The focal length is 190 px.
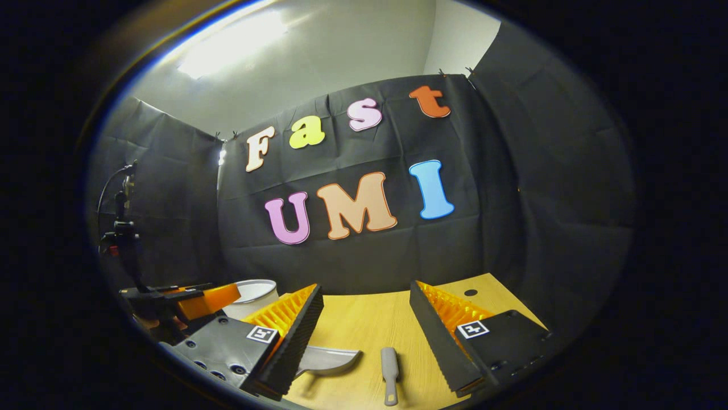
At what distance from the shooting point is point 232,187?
94.5 centimetres

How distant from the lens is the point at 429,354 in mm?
307

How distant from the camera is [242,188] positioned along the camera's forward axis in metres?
0.934

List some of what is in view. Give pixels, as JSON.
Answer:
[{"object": "small grey broom", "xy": [389, 367]}, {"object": "dustpan", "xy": [333, 360]}, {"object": "bin", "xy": [252, 296]}, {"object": "desk", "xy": [369, 319]}, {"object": "dark stand", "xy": [122, 227]}]

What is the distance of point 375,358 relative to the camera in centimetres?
33.5

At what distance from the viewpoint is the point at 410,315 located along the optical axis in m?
0.524

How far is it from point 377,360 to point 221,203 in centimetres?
124.2

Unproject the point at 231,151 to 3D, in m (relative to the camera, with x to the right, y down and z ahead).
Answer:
(-0.856, -0.539, 0.949)

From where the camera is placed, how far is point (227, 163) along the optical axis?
0.952m

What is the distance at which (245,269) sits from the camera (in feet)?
3.077

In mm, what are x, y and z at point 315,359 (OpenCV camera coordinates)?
(-112, 388, 338)

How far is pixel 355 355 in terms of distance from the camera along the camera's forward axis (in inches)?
13.76
